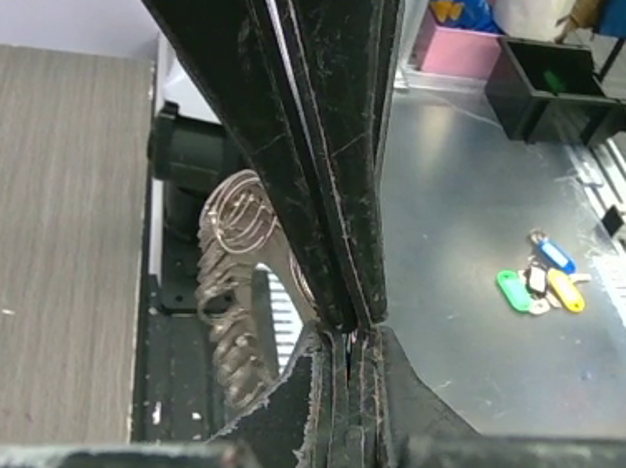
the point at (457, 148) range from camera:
776 millimeters
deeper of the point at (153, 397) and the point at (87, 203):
The point at (87, 203)
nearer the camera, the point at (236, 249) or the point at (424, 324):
The point at (236, 249)
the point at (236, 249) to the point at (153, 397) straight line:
350 millimeters
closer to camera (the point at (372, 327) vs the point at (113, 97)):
The point at (372, 327)
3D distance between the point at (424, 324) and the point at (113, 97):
407 millimeters
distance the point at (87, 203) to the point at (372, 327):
532 millimeters
